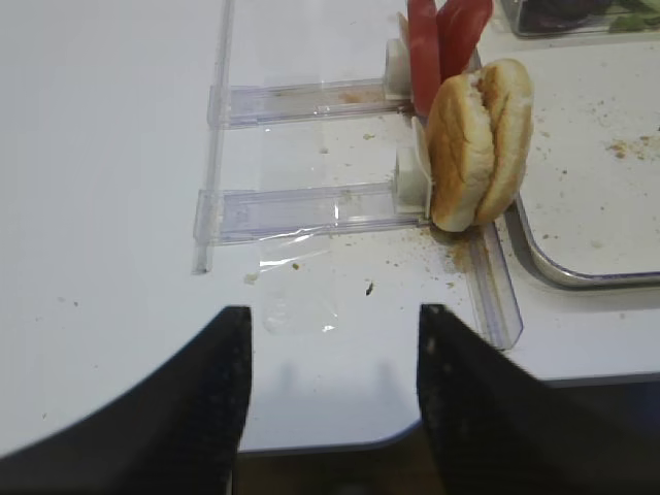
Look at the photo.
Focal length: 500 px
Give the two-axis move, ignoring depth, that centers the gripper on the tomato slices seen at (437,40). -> 6.8 centimeters to the right / 6.1 centimeters up
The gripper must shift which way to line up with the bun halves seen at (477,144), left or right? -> Right
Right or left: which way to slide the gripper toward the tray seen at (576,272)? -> Right
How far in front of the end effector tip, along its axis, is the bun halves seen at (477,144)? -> ~14.3 centimeters
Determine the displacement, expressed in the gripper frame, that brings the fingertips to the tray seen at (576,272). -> 14.2 centimeters to the right / 6.3 centimeters down / 15.9 centimeters forward
